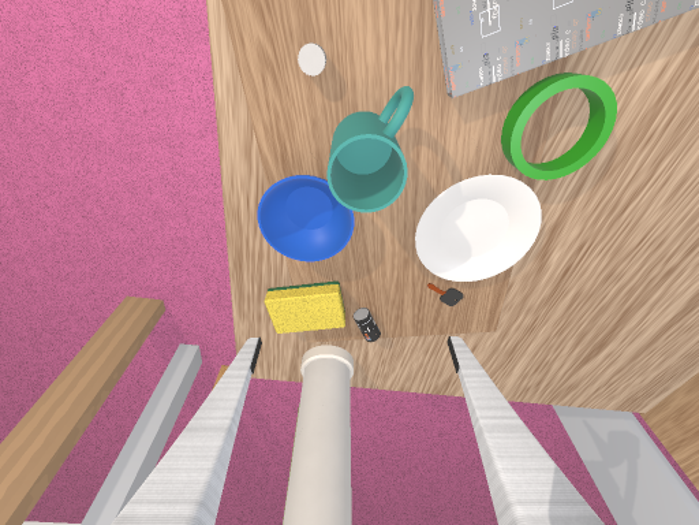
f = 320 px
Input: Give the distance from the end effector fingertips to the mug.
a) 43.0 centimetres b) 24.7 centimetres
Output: b)
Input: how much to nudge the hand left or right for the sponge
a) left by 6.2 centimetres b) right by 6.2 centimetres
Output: a)
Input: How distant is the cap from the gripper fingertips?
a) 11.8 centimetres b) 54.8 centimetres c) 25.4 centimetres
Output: c)
